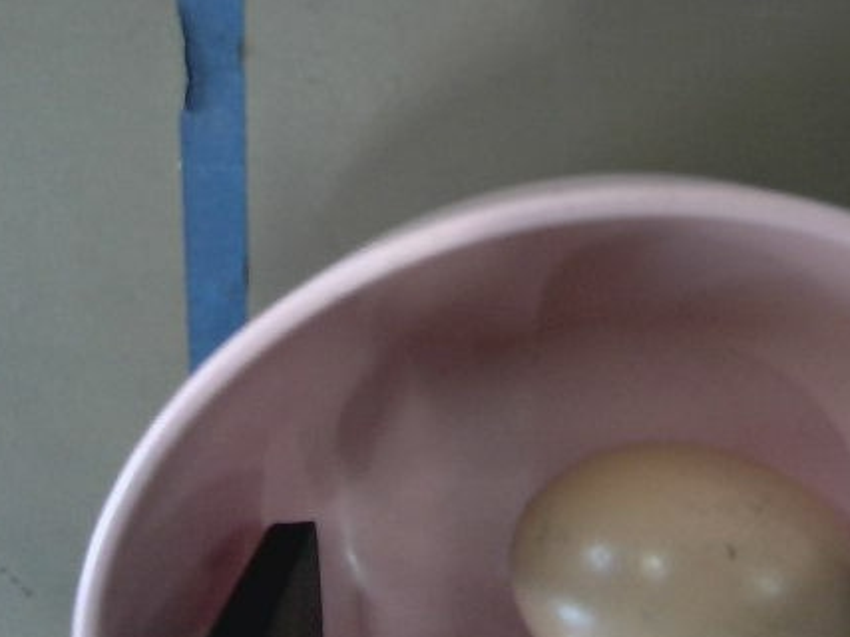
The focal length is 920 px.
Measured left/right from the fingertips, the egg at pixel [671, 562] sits 1.0 cm to the right.
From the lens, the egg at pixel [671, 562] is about 13.9 cm away.
